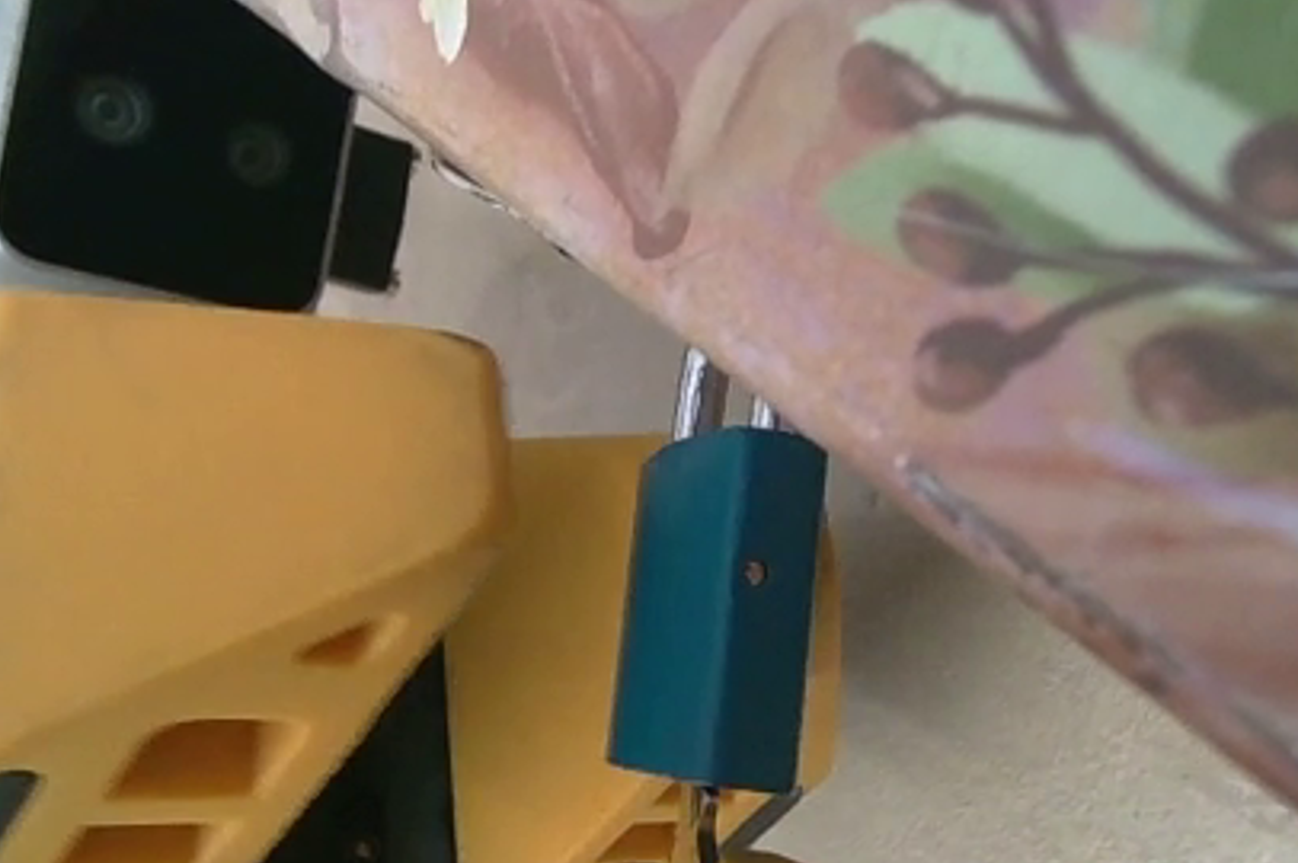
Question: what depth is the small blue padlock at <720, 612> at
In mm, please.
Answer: 93 mm

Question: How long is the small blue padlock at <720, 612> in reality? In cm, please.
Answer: 2.5 cm

